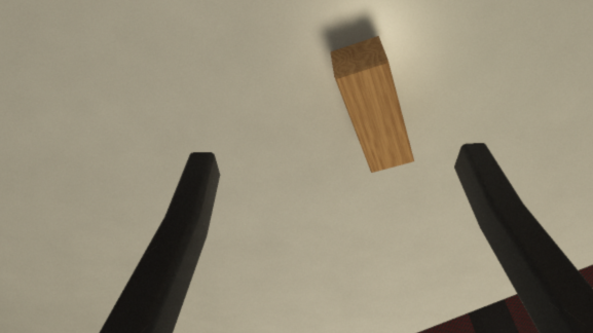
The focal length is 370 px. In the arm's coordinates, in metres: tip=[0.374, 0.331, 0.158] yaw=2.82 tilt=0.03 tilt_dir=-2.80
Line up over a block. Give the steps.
Block: at (372, 103)
Where the gripper would land: (320, 31)
Error right in the picture ≈ 0.029 m
Error up in the picture ≈ -0.034 m
Picture right, in the arm's axes = (cos(yaw), sin(yaw)) = (cos(2.82), sin(2.82)) = (-0.949, 0.316)
Picture up, in the arm's axes = (-sin(yaw), cos(yaw)) = (-0.316, -0.949)
Move = error right × picture right + error up × picture up = 0.029 × (-0.949, 0.316) + (-0.034) × (-0.316, -0.949) = (-0.017, 0.041) m
Target = tip + move = (0.374, 0.331) + (-0.017, 0.041) = (0.357, 0.372) m
Length of the move = √((-0.017)² + 0.041²) = 0.044 m
Lined up before the move (within 0.02 m)? 0.044 ≥ 0.02, so no
